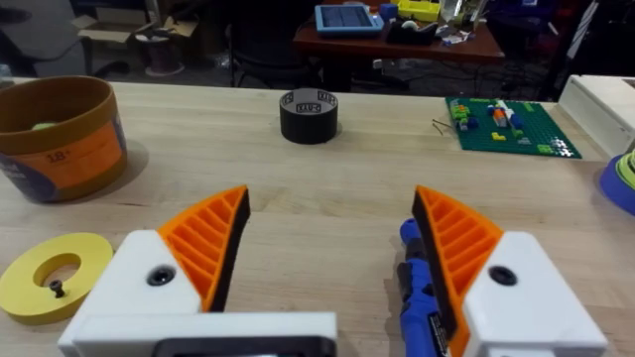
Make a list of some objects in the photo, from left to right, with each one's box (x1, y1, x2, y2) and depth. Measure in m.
- yellow tape roll: [0, 233, 113, 325], 0.302 m
- brown plastic bucket: [0, 76, 127, 201], 0.365 m
- black chair: [0, 31, 130, 78], 1.217 m
- black screw: [49, 280, 65, 298], 0.295 m
- cardboard box: [71, 8, 153, 44], 3.026 m
- cardboard box: [163, 17, 198, 38], 2.949 m
- black chair: [227, 0, 320, 88], 1.786 m
- black tape roll: [280, 88, 337, 144], 0.491 m
- blue tablet: [315, 5, 384, 38], 1.272 m
- blue power tool: [397, 218, 447, 357], 0.260 m
- green lego baseplate: [445, 97, 581, 159], 0.543 m
- black chair: [486, 0, 557, 60], 3.248 m

